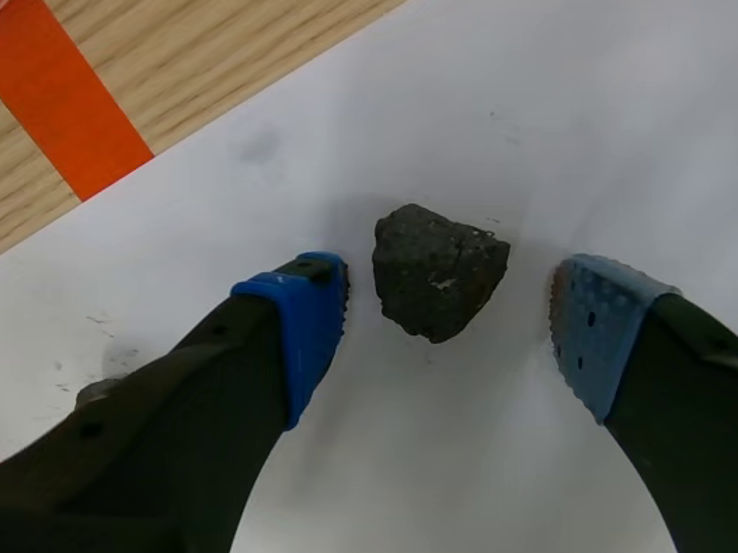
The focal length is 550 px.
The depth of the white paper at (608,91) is 9.8 cm.
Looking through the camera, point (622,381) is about 10.3 cm away.
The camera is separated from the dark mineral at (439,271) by 9.8 cm.
